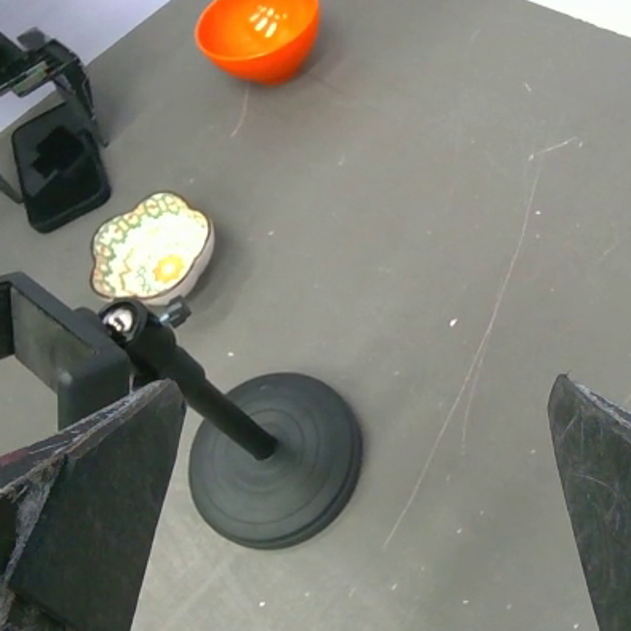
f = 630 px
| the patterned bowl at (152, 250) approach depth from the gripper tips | 28.0cm |
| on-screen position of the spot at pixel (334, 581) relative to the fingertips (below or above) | below |
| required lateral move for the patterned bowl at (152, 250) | left |
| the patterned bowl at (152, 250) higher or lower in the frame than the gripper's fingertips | higher |
